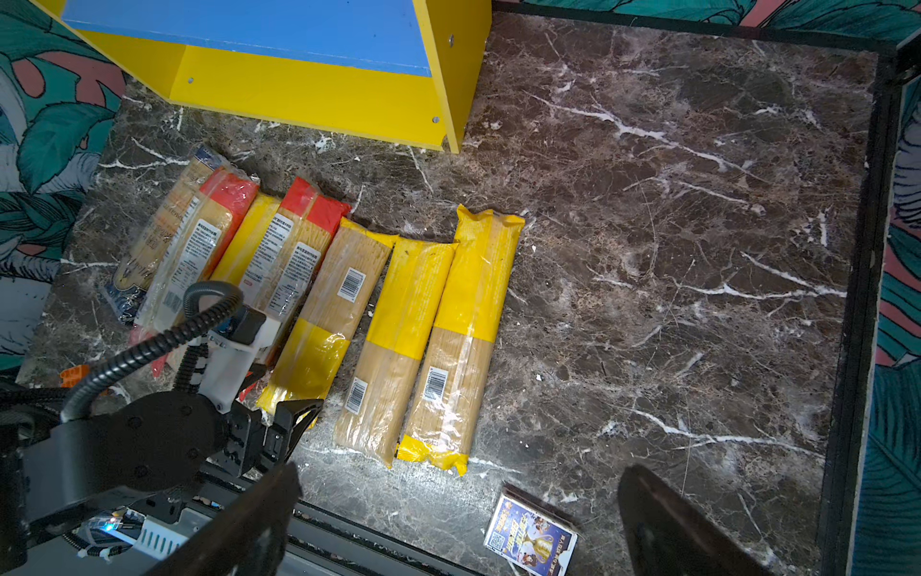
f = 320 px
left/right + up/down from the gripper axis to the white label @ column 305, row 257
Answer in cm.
20.9 cm left, 6.4 cm down.
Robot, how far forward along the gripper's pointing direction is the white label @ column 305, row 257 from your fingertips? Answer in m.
About 0.351 m.
